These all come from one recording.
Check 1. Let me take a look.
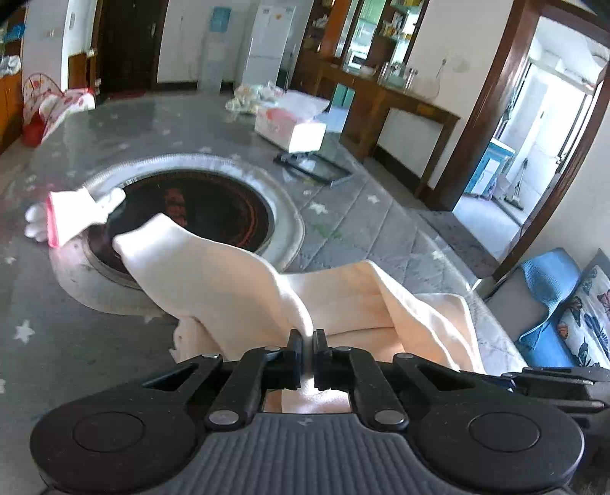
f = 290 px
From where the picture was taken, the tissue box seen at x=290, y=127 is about 46.4 centimeters away.
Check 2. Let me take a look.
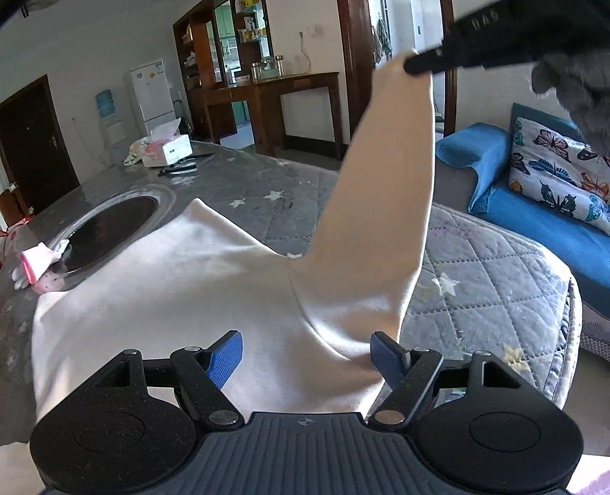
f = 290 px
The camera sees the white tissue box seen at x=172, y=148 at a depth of 57.8 centimeters.
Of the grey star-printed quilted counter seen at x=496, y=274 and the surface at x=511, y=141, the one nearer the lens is the grey star-printed quilted counter seen at x=496, y=274.
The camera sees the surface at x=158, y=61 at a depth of 266.8 centimeters.
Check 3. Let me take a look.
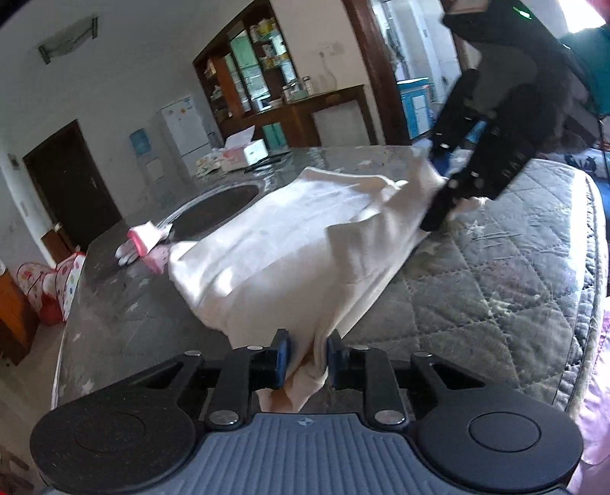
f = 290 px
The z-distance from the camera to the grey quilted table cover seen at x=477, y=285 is 17.7 centimeters.
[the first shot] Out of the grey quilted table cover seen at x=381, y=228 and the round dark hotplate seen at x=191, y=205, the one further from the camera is the grey quilted table cover.
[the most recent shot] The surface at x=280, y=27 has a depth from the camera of 203.5 centimeters.
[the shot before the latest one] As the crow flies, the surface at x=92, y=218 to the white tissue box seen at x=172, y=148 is 25.2 centimeters.
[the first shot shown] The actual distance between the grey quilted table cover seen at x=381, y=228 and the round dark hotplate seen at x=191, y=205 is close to 25.7 centimeters.
